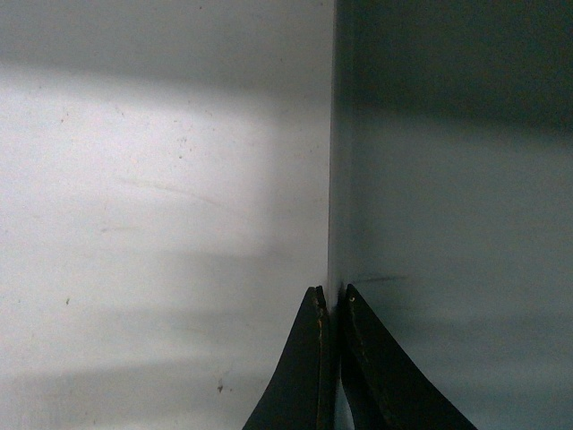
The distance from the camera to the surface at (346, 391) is 8.7 centimeters.
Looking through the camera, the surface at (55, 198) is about 10.4 centimeters away.
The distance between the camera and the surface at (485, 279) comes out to 10.8 centimeters.
